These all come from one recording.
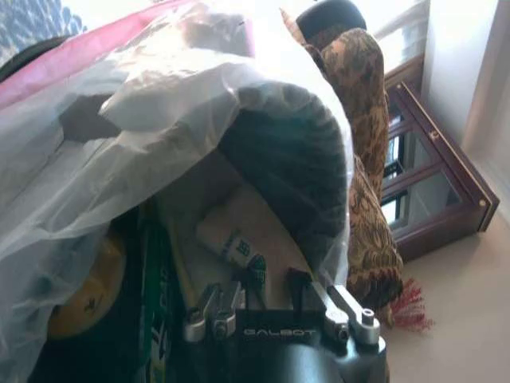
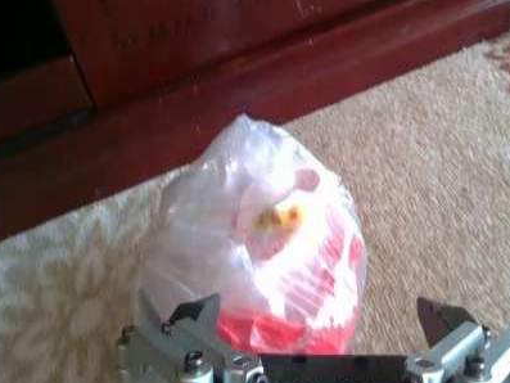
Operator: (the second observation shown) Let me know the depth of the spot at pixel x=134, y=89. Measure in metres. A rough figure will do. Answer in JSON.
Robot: {"result_m": 0.5}
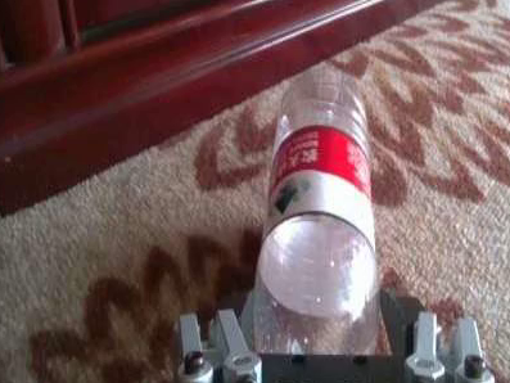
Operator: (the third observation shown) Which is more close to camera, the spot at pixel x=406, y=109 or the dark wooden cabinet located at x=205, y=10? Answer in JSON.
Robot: {"result": "dark wooden cabinet located at x=205, y=10"}
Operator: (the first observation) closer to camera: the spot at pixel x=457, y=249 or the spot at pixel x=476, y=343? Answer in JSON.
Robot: {"result": "spot at pixel x=476, y=343"}
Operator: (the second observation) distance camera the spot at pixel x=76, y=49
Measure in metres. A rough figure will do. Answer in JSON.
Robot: {"result_m": 0.5}
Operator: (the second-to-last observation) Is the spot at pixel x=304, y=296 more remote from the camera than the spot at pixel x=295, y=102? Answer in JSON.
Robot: {"result": false}
